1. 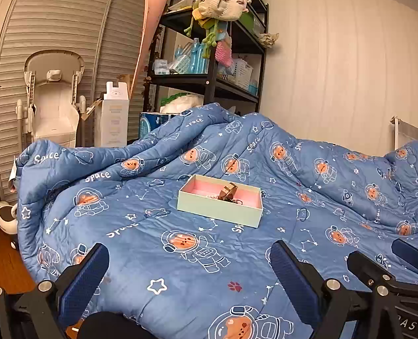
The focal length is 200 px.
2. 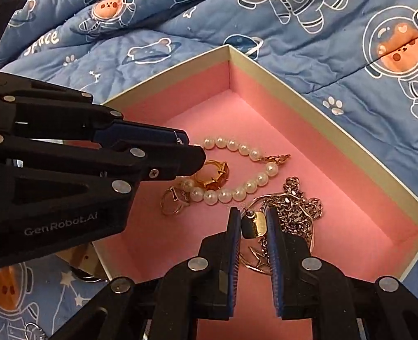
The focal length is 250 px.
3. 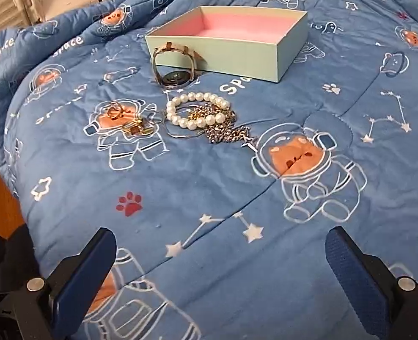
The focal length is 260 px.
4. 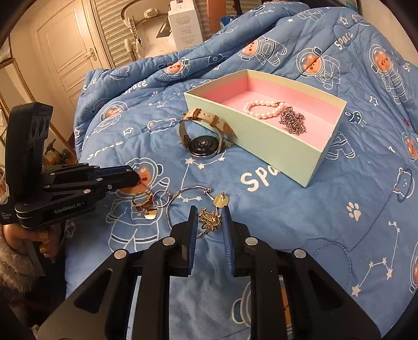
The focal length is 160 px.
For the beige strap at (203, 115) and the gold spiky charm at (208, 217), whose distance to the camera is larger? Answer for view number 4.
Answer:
The beige strap, by depth.
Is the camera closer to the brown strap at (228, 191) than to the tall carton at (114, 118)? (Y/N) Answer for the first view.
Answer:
Y
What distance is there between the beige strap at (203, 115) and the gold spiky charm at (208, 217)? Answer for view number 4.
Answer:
Just about 10.6 cm.
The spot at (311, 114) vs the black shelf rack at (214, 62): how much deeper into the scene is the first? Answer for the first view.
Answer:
Depth difference is 49.5 cm.
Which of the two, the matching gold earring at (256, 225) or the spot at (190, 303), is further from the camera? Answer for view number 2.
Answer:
The matching gold earring at (256, 225) is the farther one.
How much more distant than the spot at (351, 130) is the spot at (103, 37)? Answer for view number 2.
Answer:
The spot at (103, 37) is 10.3 cm farther back.
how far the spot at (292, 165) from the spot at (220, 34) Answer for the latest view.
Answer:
Roughly 38.5 cm in a straight line.
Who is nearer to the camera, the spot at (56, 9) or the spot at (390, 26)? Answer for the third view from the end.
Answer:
The spot at (390, 26) sits closer.
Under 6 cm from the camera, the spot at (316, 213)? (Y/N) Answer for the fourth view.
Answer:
N
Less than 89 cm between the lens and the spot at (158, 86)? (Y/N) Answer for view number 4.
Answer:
Y
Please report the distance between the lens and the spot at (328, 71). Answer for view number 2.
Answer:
Maybe 20.3 cm.
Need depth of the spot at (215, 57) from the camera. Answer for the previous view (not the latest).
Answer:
Looks like 30.3 cm.
